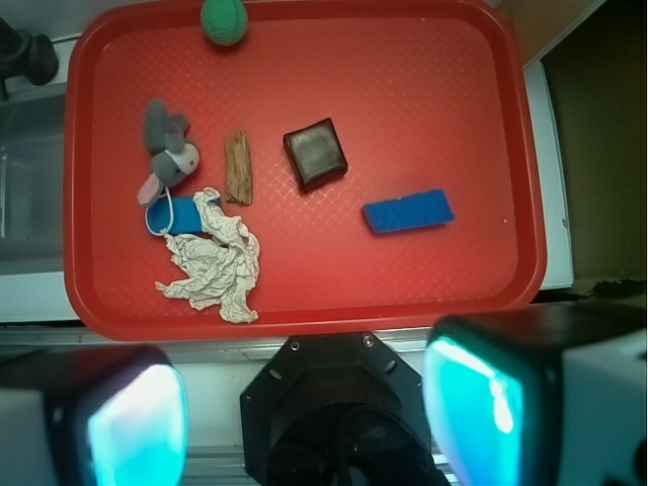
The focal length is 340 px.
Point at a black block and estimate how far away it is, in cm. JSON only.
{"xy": [314, 155], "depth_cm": 28.3}
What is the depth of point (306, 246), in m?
0.298
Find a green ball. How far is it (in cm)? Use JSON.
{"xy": [224, 19], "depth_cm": 28.2}
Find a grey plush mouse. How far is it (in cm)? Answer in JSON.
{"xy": [168, 148], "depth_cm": 27.6}
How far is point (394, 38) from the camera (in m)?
0.310
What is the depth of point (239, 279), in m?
0.286
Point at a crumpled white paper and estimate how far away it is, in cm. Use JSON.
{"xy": [214, 261], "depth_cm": 28.7}
